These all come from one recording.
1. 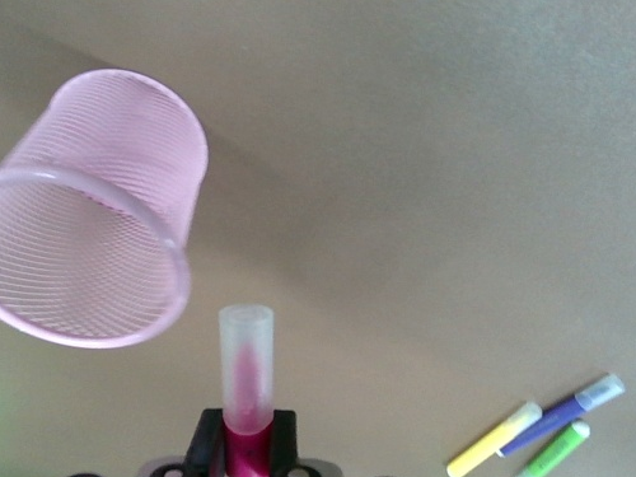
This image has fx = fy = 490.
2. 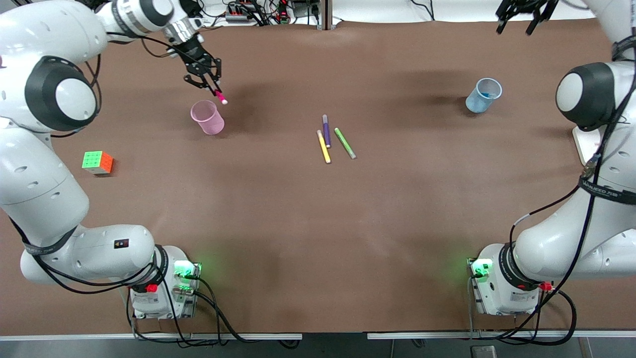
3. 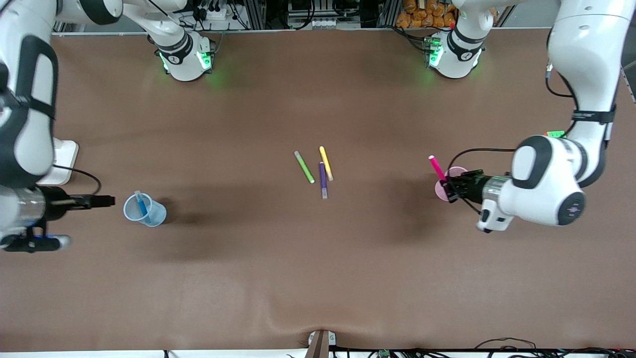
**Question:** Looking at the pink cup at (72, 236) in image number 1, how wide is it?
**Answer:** Close to 8.8 centimetres.

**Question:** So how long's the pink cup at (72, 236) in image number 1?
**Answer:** It's 12.8 centimetres long.

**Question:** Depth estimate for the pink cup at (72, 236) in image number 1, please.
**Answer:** Looks like 25.4 centimetres.

